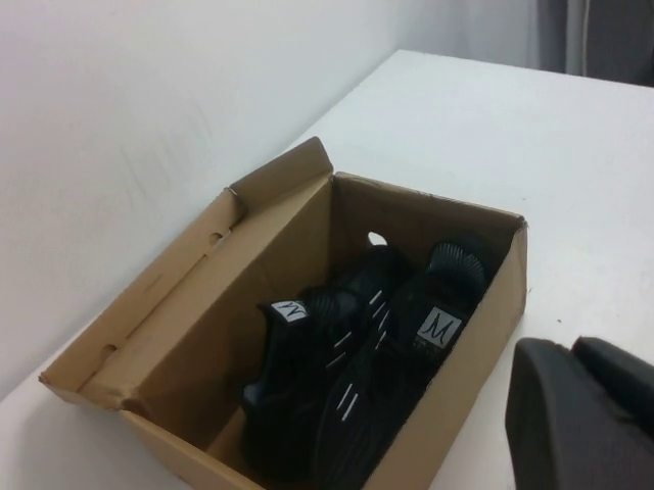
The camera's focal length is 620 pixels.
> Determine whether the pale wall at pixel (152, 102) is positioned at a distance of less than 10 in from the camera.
No
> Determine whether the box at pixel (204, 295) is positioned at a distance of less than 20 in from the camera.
No
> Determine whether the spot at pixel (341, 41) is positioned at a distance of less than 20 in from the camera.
No
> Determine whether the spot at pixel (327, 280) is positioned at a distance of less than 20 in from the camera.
No
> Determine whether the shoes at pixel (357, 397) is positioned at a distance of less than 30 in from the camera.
Yes
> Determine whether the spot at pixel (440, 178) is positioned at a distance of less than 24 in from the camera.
No
